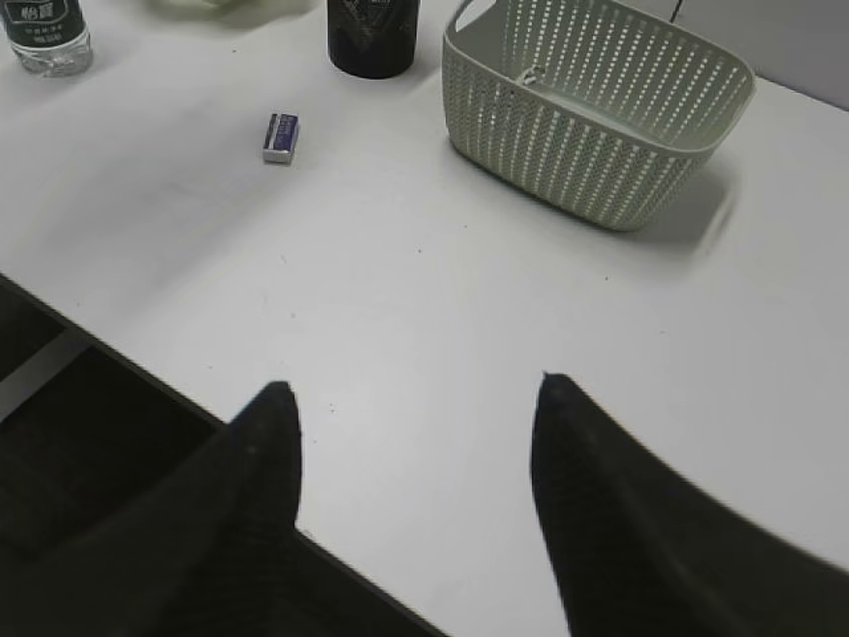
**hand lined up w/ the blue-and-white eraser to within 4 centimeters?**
no

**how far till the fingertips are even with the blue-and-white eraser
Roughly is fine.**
39 centimeters

